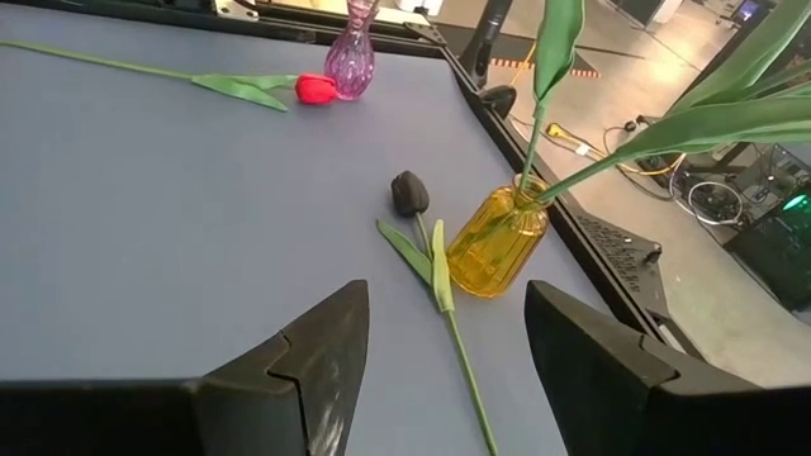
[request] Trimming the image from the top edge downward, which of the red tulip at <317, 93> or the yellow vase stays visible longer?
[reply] the yellow vase
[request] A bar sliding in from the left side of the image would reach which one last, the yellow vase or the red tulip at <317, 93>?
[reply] the yellow vase
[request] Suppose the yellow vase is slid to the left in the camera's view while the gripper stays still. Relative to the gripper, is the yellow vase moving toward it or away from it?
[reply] toward it
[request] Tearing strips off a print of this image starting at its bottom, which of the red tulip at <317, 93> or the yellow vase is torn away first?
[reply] the yellow vase
